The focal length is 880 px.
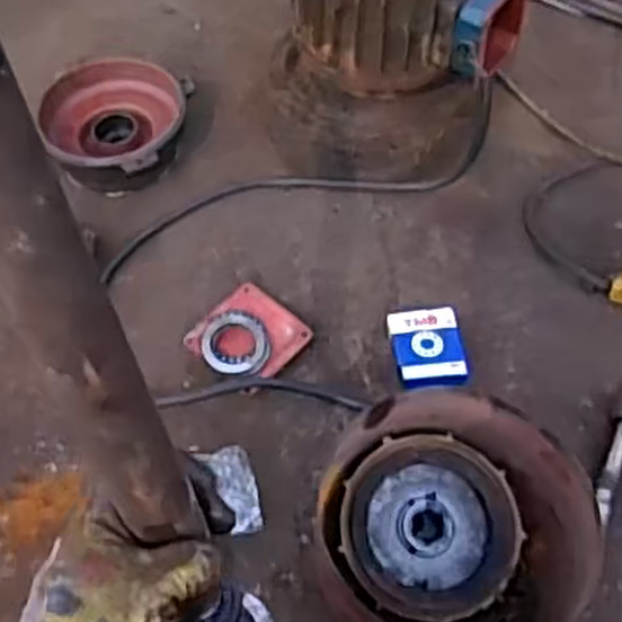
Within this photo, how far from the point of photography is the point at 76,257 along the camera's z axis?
1.046 feet

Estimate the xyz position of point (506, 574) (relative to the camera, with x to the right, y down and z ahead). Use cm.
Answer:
(15.7, 21.2, 73.8)

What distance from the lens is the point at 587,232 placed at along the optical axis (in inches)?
37.83

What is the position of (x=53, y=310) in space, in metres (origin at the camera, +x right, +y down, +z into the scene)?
(-0.098, -0.001, 0.329)

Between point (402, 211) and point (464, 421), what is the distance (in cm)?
33.2

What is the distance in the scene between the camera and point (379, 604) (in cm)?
72.6

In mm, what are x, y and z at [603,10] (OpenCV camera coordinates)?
(388, -402, 1178)

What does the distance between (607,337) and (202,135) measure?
527 mm

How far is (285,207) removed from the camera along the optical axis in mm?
1001

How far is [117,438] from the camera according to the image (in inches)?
15.28

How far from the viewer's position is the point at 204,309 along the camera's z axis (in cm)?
92.5

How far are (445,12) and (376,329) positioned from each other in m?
0.324

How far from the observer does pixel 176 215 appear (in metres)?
0.992

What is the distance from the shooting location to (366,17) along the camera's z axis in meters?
0.873

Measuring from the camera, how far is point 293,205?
1.001m

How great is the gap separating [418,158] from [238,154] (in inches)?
9.13
